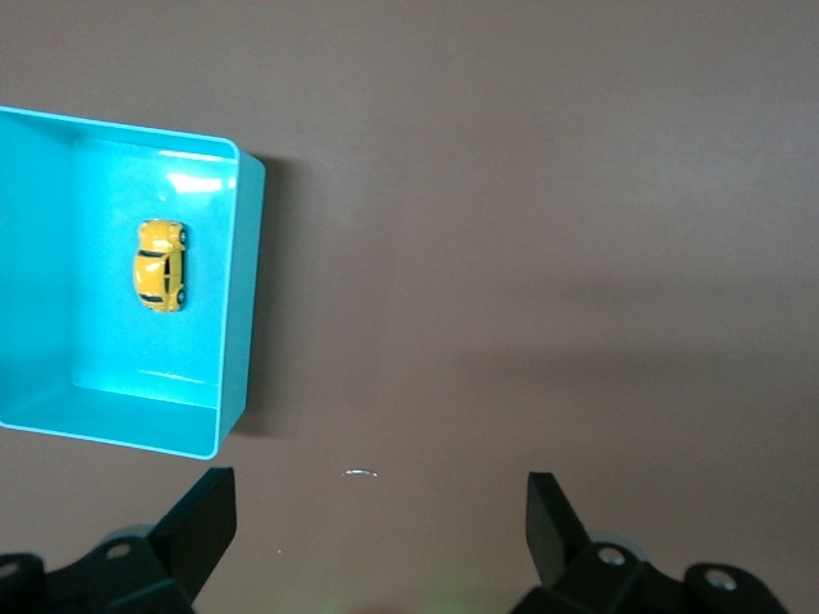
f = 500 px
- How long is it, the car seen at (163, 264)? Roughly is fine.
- Roughly 102 mm
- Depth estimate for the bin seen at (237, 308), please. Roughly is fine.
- Roughly 510 mm
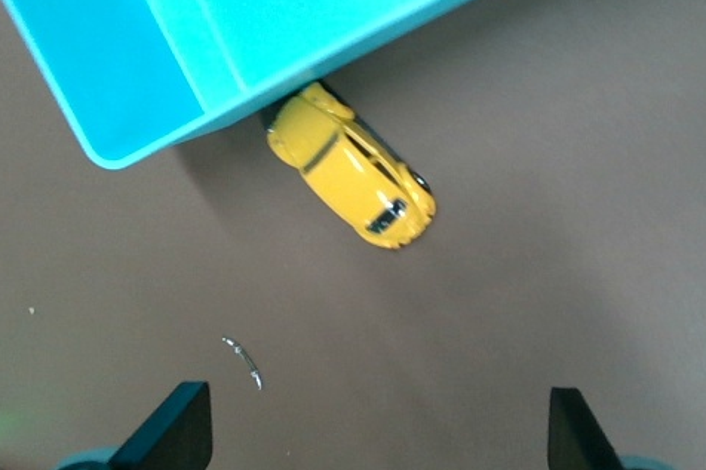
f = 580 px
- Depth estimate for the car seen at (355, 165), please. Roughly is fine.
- Roughly 314 mm
